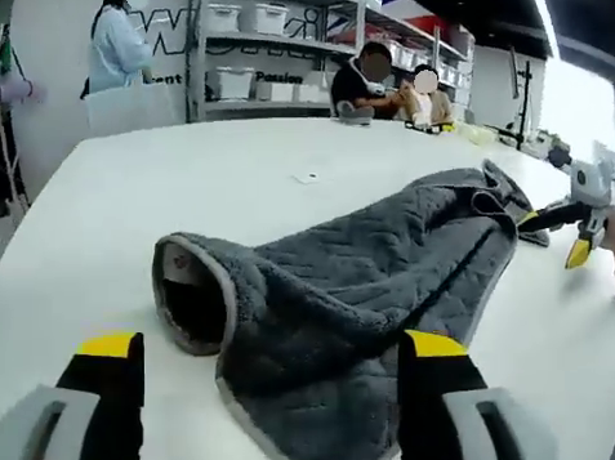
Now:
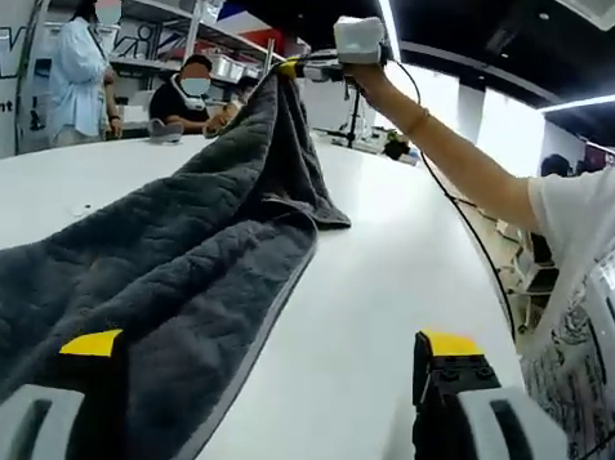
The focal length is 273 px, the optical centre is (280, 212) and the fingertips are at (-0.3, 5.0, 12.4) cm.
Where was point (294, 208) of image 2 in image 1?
[500, 209]
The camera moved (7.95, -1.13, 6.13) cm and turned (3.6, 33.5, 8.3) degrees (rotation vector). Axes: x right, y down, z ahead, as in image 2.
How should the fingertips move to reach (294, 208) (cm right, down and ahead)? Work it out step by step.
Same point in image 1: (500, 209)
Lens distortion: too large to triangulate
Estimated depth ≈ 37.0 cm
Right of the camera = (x - centre x) * depth / focal length = (294 - 280) * 37.0 / 273 = 1.9 cm
Down from the camera = (y - centre y) * depth / focal length = (208 - 212) * 37.0 / 273 = -0.5 cm
Offset = (right, down, depth) - fingertips = (1.9, -0.5, 37.0) - (-0.3, 5.0, 12.4) = (2.2, -5.5, 24.6) cm
Is that point where the fingertips would close? no
